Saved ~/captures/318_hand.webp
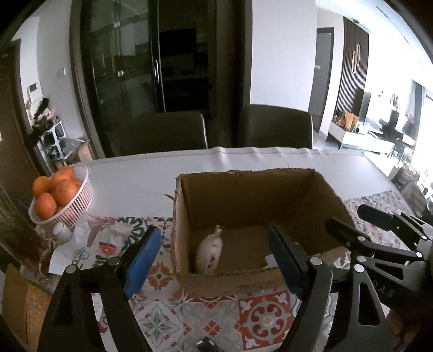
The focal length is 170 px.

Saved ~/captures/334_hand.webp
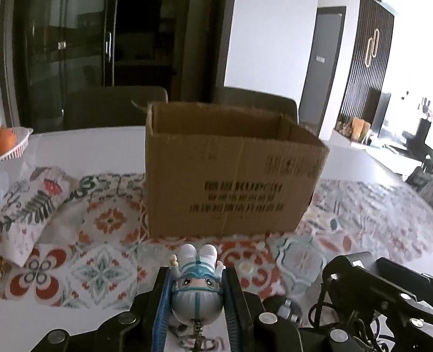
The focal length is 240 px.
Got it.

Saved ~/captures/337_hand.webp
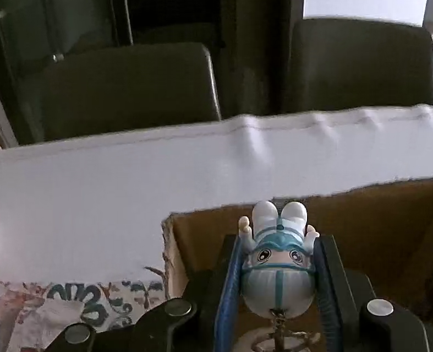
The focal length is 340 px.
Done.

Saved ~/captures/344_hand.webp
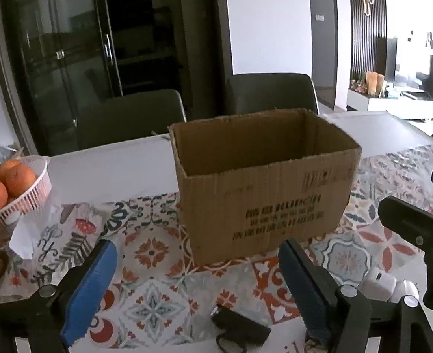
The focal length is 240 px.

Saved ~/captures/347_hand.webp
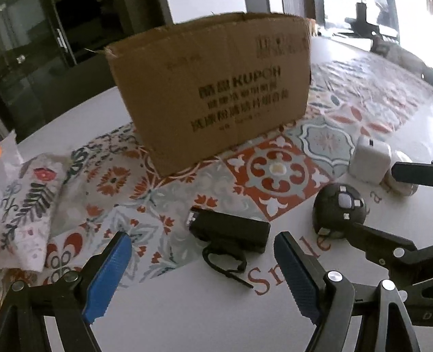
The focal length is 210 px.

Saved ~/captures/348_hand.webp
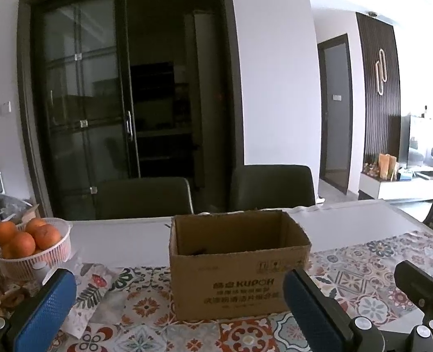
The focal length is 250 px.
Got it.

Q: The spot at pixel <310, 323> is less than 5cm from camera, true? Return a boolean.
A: false
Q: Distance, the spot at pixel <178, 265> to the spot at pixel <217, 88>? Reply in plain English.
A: They're about 159.8cm apart.
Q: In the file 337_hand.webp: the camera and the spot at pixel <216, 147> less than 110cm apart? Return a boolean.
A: true
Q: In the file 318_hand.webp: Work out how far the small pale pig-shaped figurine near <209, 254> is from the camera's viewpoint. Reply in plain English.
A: About 22.2cm.
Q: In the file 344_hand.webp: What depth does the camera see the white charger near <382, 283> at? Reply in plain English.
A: Maybe 21.8cm.
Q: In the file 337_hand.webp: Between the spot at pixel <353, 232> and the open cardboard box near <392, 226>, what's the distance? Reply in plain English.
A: Roughly 3.8cm.
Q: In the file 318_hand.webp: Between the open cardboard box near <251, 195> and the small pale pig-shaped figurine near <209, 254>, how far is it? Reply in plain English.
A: Roughly 11.8cm.
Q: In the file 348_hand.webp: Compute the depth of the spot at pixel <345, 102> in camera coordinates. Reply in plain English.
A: Its depth is about 328.2cm.
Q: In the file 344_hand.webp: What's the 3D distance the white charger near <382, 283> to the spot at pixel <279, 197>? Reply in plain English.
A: Around 17.2cm, point to point.
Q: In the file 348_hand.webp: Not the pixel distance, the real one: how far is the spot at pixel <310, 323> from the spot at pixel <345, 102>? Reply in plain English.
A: Somewhere around 389.6cm.
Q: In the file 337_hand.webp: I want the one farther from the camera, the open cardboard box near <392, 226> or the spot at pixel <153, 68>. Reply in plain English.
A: The spot at pixel <153, 68>, it's more distant.
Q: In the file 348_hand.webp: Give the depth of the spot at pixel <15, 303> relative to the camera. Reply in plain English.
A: It's roughly 35.2cm from the lens.
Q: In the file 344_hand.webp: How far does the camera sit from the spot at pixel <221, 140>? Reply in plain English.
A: 37.7cm or so.
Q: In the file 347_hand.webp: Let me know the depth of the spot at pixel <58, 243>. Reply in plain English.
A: Close to 19.7cm.
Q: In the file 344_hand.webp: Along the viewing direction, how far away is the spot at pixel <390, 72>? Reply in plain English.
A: 240.2cm or so.
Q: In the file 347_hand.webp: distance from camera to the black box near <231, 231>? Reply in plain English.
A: About 15.9cm from the camera.
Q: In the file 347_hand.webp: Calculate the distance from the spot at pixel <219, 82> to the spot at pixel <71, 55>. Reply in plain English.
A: Around 146.1cm.
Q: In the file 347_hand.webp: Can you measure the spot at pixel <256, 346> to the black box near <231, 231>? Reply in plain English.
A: About 9.6cm apart.
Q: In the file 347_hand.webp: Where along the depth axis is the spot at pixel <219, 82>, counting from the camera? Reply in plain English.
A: Close to 19.0cm.
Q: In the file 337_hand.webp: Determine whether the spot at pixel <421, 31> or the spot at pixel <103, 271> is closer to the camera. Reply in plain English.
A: Going with the spot at pixel <103, 271>.
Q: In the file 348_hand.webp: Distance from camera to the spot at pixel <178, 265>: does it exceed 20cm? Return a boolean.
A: true
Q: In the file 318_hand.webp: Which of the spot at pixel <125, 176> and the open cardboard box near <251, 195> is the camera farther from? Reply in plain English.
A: My answer is the spot at pixel <125, 176>.
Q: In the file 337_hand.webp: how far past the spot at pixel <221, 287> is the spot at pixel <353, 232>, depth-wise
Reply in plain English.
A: Depth difference is 16.2cm.
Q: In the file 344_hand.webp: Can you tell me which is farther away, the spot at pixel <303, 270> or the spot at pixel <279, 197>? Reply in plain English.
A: That's the spot at pixel <279, 197>.
